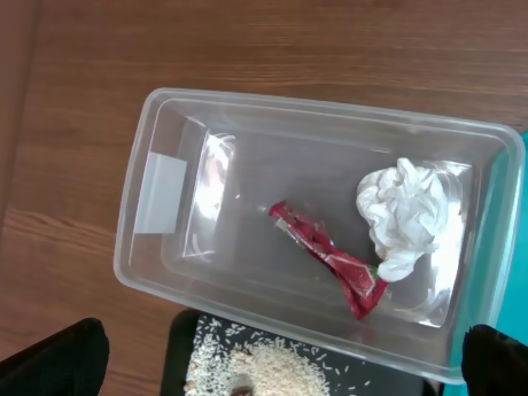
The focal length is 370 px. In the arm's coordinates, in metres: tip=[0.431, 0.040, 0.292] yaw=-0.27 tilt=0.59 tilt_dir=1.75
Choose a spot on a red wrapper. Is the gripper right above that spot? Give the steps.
Red wrapper: pixel (363, 287)
Spot straight below the gripper: (364, 263)
Gap right in the image ≈ -0.001 m
Gap up in the image ≈ -0.023 m
Image right, in the arm's axes = (cos(yaw), sin(yaw)) = (cos(-0.27), sin(-0.27)) = (0.964, -0.267)
Image up, in the arm's axes = (-sin(yaw), cos(yaw)) = (0.267, 0.964)
Move = gap right * image right + gap up * image up = -0.001 * (0.964, -0.267) + (-0.023) * (0.267, 0.964) = (-0.007, -0.022) m
Target = tip + move = (0.431, 0.040) + (-0.007, -0.022) = (0.424, 0.018) m
Length of the move = sqrt((-0.007)^2 + (-0.022)^2) = 0.023 m
Lined up (within 0.02 m)? 0.023 >= 0.02, so no
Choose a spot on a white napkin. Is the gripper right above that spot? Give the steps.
White napkin: pixel (402, 195)
Spot straight below the gripper: (364, 263)
Gap right in the image ≈ 0.034 m
Gap up in the image ≈ 0.061 m
Image right, in the arm's axes = (cos(yaw), sin(yaw)) = (cos(-0.27), sin(-0.27)) = (0.964, -0.267)
Image up, in the arm's axes = (-sin(yaw), cos(yaw)) = (0.267, 0.964)
Move = gap right * image right + gap up * image up = 0.034 * (0.964, -0.267) + 0.061 * (0.267, 0.964) = (0.049, 0.050) m
Target = tip + move = (0.431, 0.040) + (0.049, 0.050) = (0.480, 0.090) m
Length of the move = sqrt(0.049^2 + 0.050^2) = 0.070 m
Lined up (within 0.02 m)? 0.070 >= 0.02, so no
